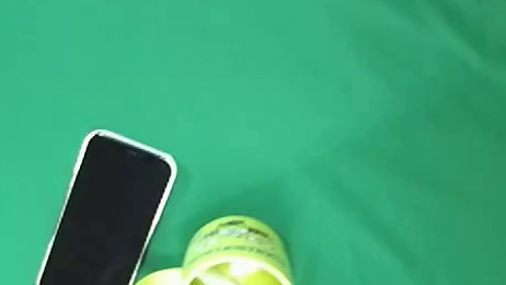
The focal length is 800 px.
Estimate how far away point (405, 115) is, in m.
0.593
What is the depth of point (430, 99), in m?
0.587
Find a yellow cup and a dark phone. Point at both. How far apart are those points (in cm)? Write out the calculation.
Yellow cup: pixel (236, 246), depth ≈ 56.9 cm
Dark phone: pixel (124, 172), depth ≈ 62.5 cm
Offset in the image plane ≈ 9.8 cm
Depth offset = 62.5 - 56.9 = 5.6 cm
Straight-line distance = √(offset in the image plane² + depth offset²) = √(9.8² + 5.6²) = 11.3 cm
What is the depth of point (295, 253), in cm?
63.5
